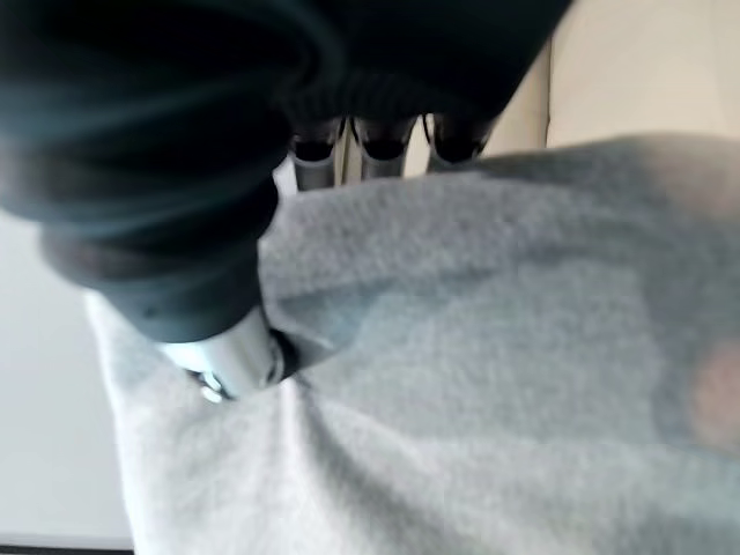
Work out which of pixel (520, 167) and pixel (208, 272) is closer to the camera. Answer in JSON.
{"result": "pixel (208, 272)"}
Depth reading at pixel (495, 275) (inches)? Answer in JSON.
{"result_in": 3.8}
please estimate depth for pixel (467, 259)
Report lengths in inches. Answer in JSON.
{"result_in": 3.9}
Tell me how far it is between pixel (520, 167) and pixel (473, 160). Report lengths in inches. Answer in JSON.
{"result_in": 0.5}
